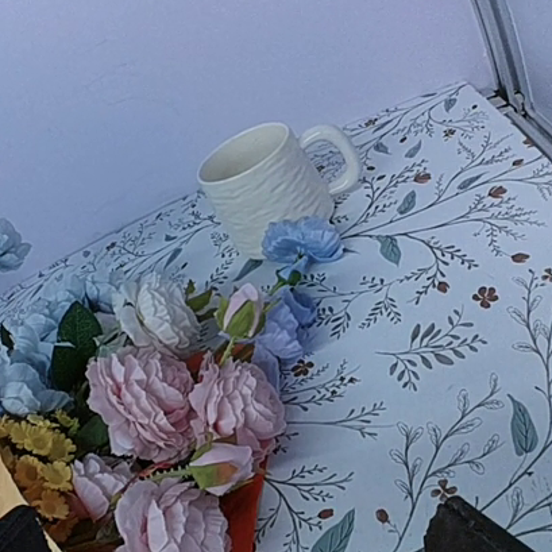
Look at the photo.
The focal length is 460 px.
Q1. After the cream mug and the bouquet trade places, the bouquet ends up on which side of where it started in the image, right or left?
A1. right

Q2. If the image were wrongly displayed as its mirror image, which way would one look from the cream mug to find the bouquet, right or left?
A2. right

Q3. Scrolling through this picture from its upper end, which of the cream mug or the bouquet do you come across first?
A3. the cream mug

